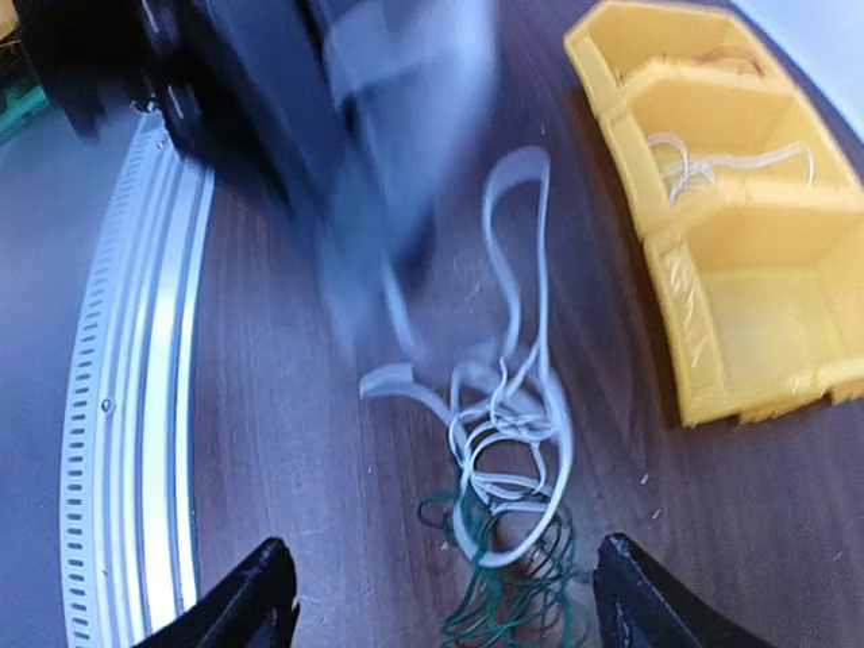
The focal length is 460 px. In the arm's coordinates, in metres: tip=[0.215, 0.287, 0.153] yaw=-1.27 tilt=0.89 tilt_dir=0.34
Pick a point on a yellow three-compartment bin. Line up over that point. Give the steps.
Yellow three-compartment bin: pixel (753, 253)
Spot straight below the gripper: (461, 550)
Offset right in the picture: about 0.211 m
Offset up in the picture: about 0.166 m
Picture right, in the arm's axes = (cos(yaw), sin(yaw)) = (cos(-1.27), sin(-1.27)) = (0.296, -0.955)
Picture up, in the arm's axes = (-sin(yaw), cos(yaw)) = (0.955, 0.296)
Move = offset right * picture right + offset up * picture up = 0.211 * (0.296, -0.955) + 0.166 * (0.955, 0.296) = (0.221, -0.152) m
Goal = tip + move = (0.215, 0.287) + (0.221, -0.152) = (0.436, 0.135) m
Length of the move = sqrt(0.221^2 + (-0.152)^2) = 0.268 m
Already lined up (within 0.02 m)? 0.268 >= 0.02, so no
